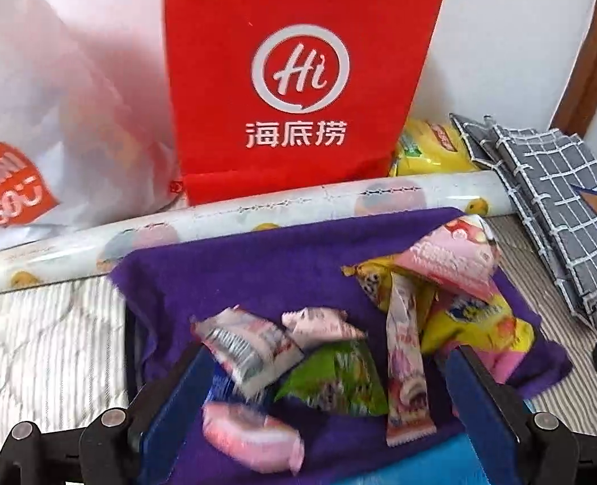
**Question:** Is the red paper bag at x=301, y=79 nearer to the point the photo was taken from than the snacks at x=352, y=329?
**Answer:** No

**Question:** Is point x=268, y=275 nearer to the point the photo was taken from than point x=248, y=469?
**Answer:** No

**Question:** Is the purple towel at x=255, y=272 nearer to the point the photo was taken from than point x=258, y=338?
**Answer:** No

**Question:** Is point x=55, y=352 nearer to the point the photo was taken from than point x=402, y=117?
**Answer:** Yes

**Question:** Estimate the distance from the camera to point x=326, y=193. No need to be exact.
**Answer:** That's 33 cm.

**Question:** dist the snacks at x=352, y=329 to point x=326, y=193? No need to be exact.
**Answer:** Approximately 14 cm.

**Question:** depth of point x=320, y=302
No need to be exact.
**Answer:** It's roughly 29 cm from the lens.

**Question:** Estimate the true distance between the purple towel at x=255, y=272 and the red paper bag at x=301, y=79. No need to be exact.
**Answer:** They're about 17 cm apart.

